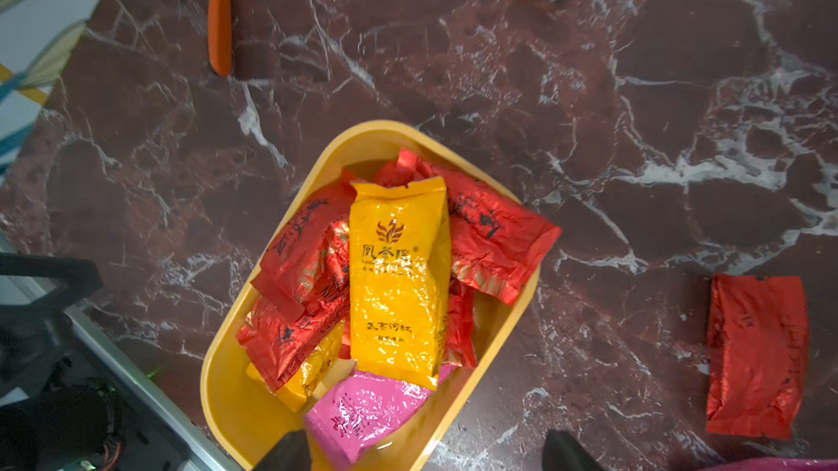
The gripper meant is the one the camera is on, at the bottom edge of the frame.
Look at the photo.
* **hand lateral shift for the pink sachet at 369,404:** 43 mm left.
* **end effector lateral offset to the red sachet at 757,333:** 215 mm right.
